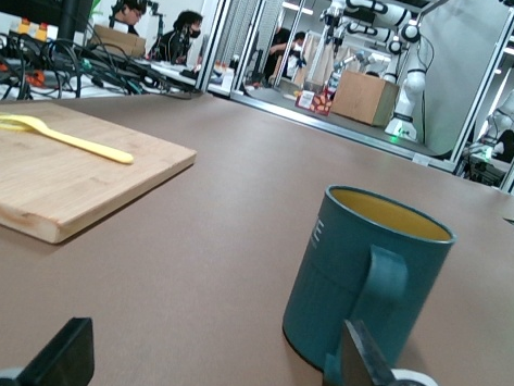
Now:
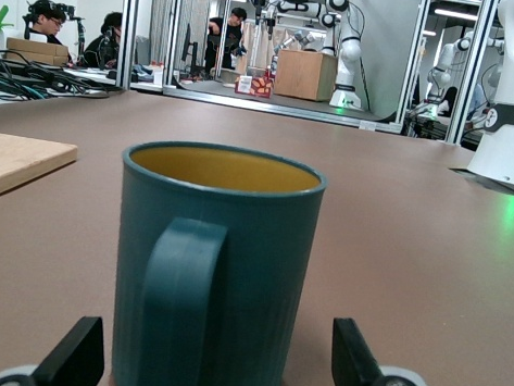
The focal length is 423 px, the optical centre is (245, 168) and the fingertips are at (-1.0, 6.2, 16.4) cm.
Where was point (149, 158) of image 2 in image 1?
[342, 197]
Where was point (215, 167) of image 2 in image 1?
[385, 213]
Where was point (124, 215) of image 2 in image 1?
[323, 233]
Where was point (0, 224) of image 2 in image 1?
[166, 213]
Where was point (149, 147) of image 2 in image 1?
[340, 188]
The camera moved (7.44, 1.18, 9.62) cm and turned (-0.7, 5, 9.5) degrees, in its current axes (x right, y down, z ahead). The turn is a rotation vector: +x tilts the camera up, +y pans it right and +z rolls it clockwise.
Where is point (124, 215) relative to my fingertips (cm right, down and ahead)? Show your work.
In image 1: (323, 233)
Lens distortion: small
Corrected for the turn = (323, 233) rotated by (0.7, -5, -9.5) degrees = (294, 216)
Parallax in x = 294 - 124 = 170 px
Pixels from centre = 294 - 245 = 49 px
Depth = (focal length * move right - pixels from centre * move ahead) / parallax = (423 * 7.44 - 49 * 9.62) / 170 = (3147.12 - 471.38) / 170 = 2675.74 / 170 = 15.7 cm
Right of the camera = (x - centre x) * depth / focal length = (124 - 245) * 15.7 / 423 = -4.5 cm
Down from the camera = (y - centre y) * depth / focal length = (215 - 168) * 15.7 / 423 = 1.7 cm
From the fingertips = (right, down, depth) - fingertips = (-4.5, 1.7, 15.7) - (-1.0, 6.2, 16.4) = (-3.5, -4.5, -0.7) cm
Between the fingers? no
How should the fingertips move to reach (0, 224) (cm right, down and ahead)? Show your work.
In image 1: (166, 213)
Lens distortion: small
Corrected for the turn = (166, 213) rotated by (0.7, -5, -9.5) degrees = (136, 224)
Parallax in x = 136 - 0 = 136 px
Pixels from centre = 136 - 245 = -109 px
Depth = (focal length * move right - pixels from centre * move ahead) / parallax = (423 * 7.44 - (-109) * 9.62) / 136 = (3147.12 - (-1048.58)) / 136 = 4195.7 / 136 = 30.9 cm
Right of the camera ≈ -18.1 cm
Down from the camera ≈ 4.1 cm
From the fingertips = (right, down, depth) - fingertips = (-18.1, 4.1, 30.9) - (-1.0, 6.2, 16.4) = (-17.1, -2.1, 14.5) cm
Between the fingers? no
